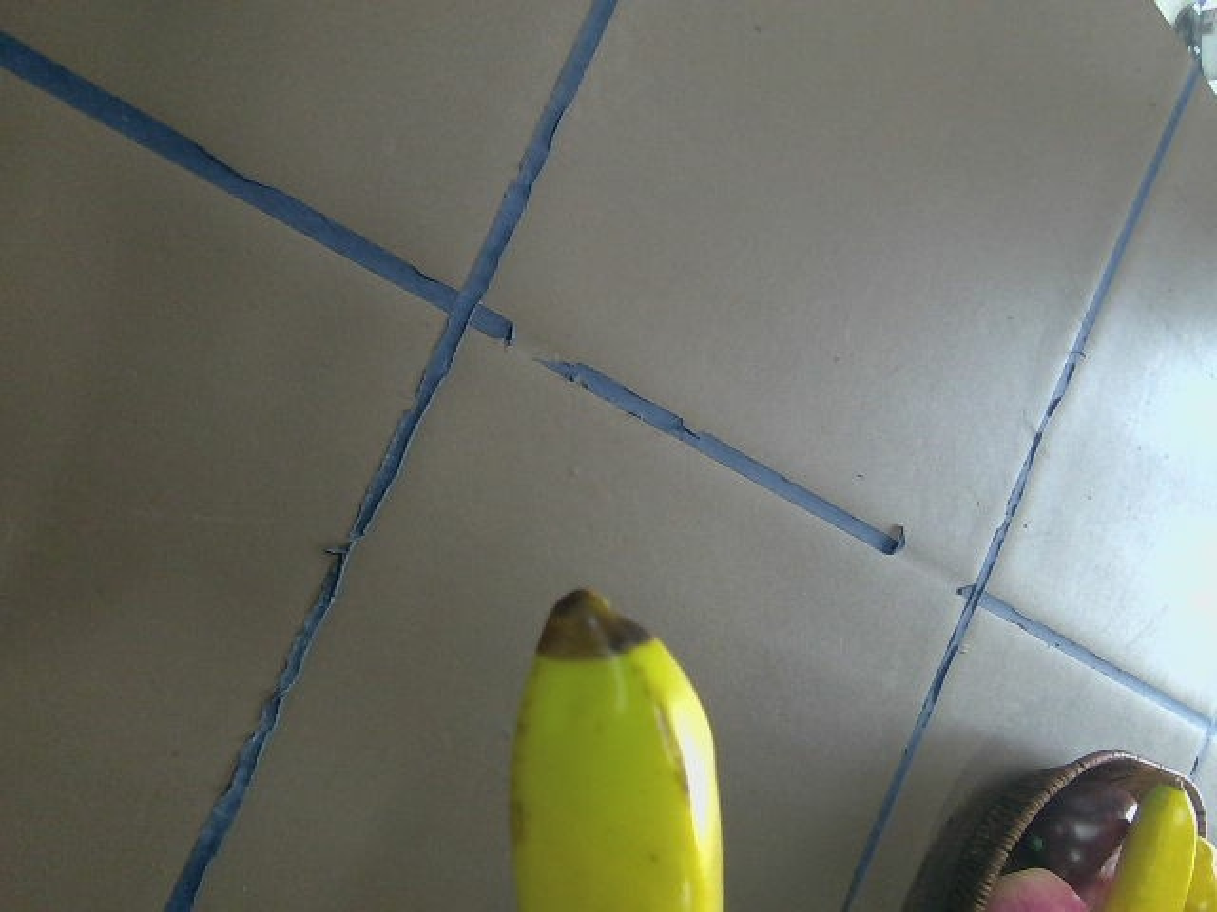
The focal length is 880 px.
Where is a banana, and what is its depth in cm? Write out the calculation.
Location: (615, 779)
Opposite edges: (514, 751), (714, 751)
Apparent size = 714 - 514 = 200 px
True size: about 3.2 cm
Depth = focal length * true size / apparent size = 880 * 3.2 / 200 = 14.1 cm
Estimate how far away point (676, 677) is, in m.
0.14
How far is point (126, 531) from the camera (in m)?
0.31
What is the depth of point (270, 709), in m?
0.35
